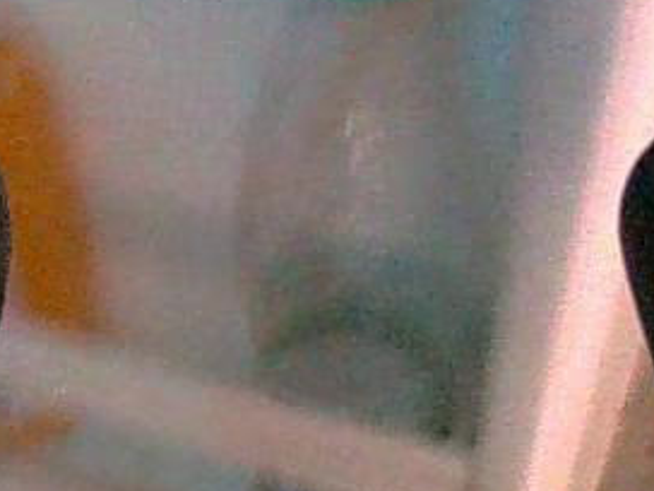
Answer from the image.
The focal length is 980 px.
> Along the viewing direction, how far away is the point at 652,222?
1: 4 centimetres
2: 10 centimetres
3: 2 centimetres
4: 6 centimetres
2
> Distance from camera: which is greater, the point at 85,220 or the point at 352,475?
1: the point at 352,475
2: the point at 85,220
2
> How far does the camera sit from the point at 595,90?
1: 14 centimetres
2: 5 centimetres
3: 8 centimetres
1
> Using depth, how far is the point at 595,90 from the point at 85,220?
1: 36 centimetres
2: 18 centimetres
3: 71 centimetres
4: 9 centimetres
2
